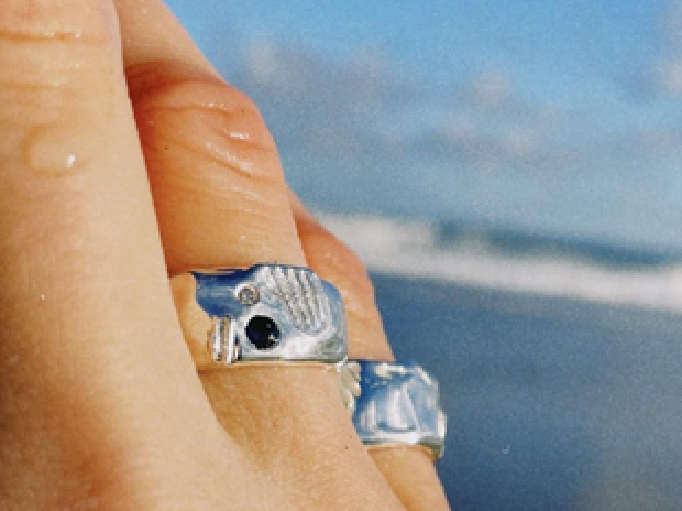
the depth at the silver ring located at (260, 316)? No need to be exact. 0.19m
